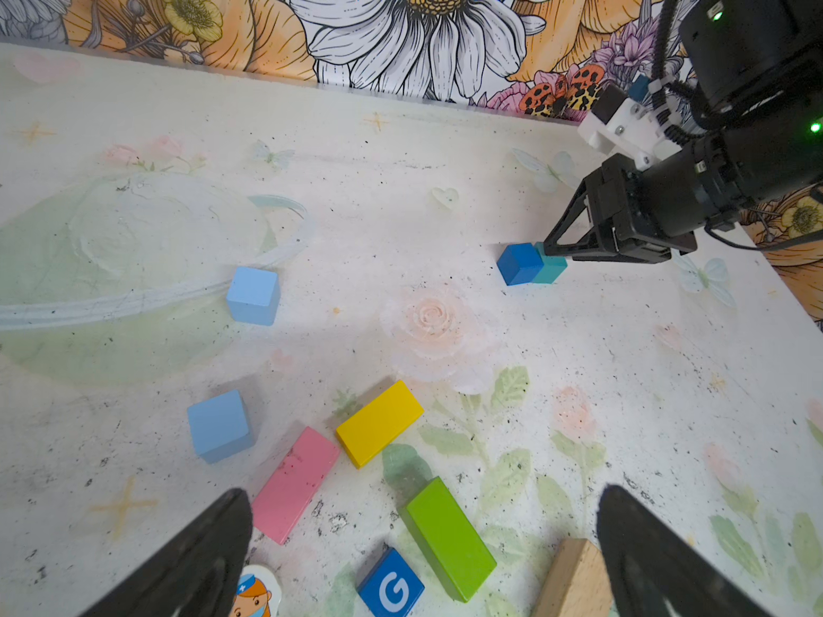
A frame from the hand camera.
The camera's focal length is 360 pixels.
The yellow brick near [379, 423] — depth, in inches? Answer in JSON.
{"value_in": 10.3}
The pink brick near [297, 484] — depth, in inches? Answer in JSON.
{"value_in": 9.0}
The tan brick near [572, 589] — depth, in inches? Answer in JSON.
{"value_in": 9.0}
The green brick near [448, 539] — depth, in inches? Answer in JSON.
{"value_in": 8.8}
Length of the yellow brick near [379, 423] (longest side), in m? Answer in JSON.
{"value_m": 0.062}
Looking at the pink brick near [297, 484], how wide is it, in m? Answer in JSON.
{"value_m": 0.030}
